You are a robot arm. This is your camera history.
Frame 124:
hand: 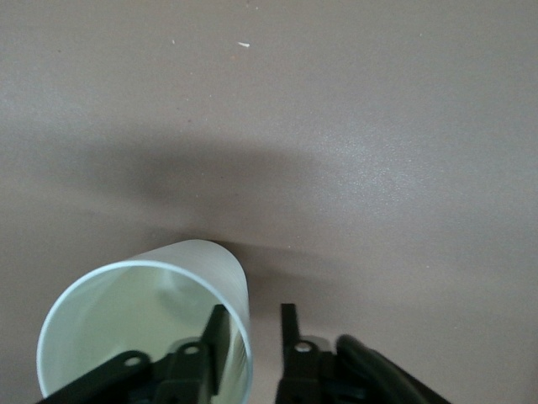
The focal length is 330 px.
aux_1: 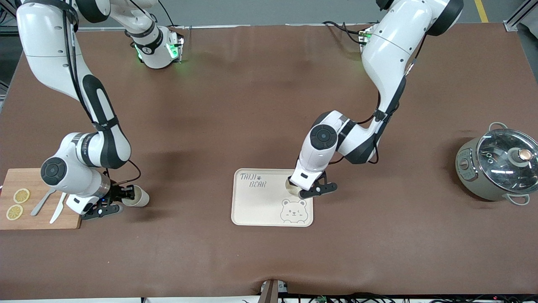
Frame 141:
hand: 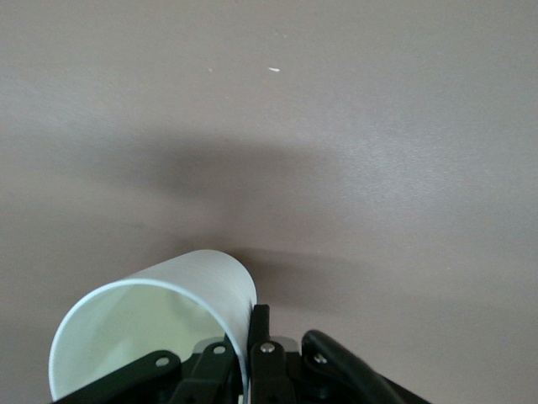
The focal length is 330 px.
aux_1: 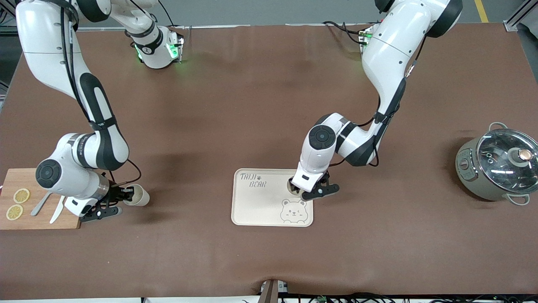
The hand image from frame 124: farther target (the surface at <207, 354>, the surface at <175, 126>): the surface at <175, 126>
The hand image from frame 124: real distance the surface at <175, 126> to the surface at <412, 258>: 155mm
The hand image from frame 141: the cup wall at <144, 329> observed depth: 166mm
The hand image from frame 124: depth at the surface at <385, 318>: 190mm
